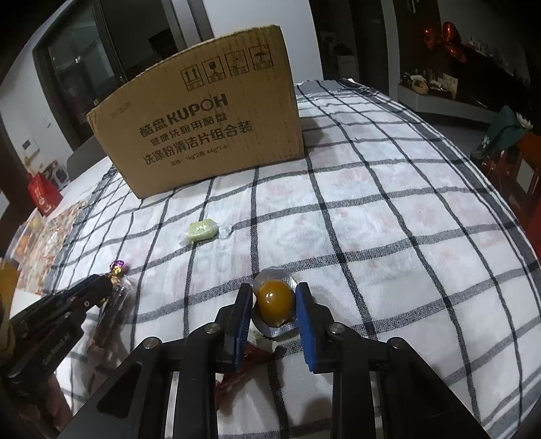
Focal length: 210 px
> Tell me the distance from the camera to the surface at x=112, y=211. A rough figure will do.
around 27 centimetres
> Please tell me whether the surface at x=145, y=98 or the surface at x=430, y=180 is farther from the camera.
the surface at x=430, y=180
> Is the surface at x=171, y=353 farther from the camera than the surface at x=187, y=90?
nope
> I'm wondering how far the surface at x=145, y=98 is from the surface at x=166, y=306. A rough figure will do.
around 20 centimetres
